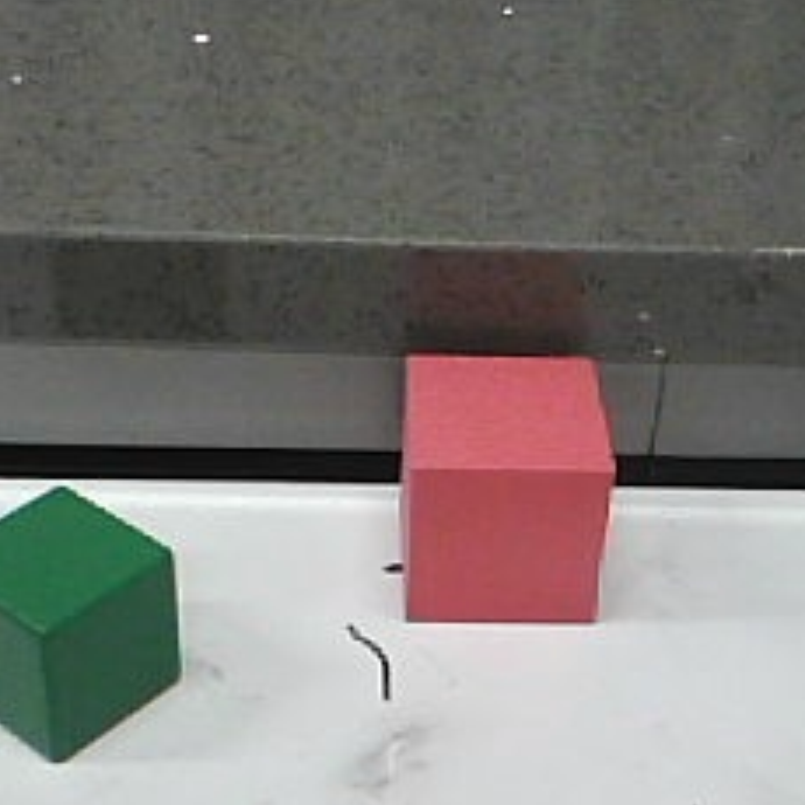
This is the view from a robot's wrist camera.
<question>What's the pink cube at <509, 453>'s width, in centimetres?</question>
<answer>About 6.0 cm</answer>
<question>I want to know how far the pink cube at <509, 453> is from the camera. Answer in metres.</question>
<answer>About 0.500 m</answer>
